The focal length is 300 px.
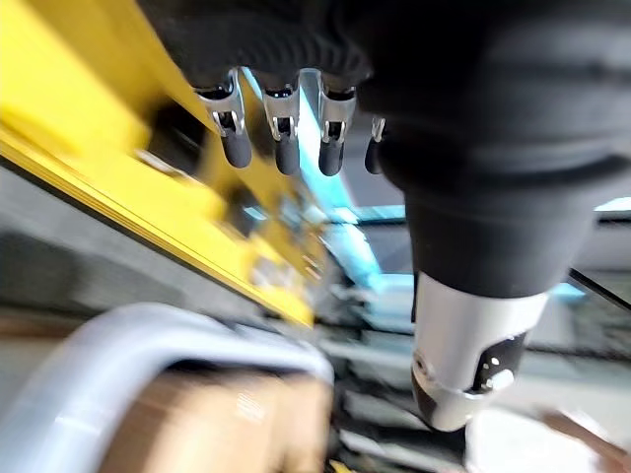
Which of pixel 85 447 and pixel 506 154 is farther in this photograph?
pixel 85 447

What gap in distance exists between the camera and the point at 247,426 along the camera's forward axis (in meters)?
0.21

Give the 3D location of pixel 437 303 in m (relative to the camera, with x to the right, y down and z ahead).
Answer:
(0.034, 0.017, 0.089)

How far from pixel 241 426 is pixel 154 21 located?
8.69 inches

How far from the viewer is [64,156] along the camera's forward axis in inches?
12.29

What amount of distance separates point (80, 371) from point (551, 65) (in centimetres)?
18.4

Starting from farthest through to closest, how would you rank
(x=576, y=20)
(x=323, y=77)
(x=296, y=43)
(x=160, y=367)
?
(x=160, y=367)
(x=323, y=77)
(x=296, y=43)
(x=576, y=20)

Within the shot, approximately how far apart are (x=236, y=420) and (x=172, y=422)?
0.05 metres

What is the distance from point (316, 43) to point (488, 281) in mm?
71

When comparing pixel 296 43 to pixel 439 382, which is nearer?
pixel 296 43

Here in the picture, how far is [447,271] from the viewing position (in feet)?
0.26

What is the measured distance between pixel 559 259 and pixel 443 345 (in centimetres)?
4.4

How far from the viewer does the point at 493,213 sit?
62 millimetres

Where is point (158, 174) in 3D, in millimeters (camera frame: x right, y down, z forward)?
(-231, -98, 415)

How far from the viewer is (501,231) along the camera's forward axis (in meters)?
0.06

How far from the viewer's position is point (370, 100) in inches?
2.70

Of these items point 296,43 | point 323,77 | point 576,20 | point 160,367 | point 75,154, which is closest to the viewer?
point 576,20

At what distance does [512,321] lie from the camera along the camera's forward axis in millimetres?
79

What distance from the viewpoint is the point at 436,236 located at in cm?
7.5

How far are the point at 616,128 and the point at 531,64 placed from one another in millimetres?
22

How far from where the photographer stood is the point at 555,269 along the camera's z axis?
68mm

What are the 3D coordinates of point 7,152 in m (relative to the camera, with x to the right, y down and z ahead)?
(-0.305, -0.089, 0.281)
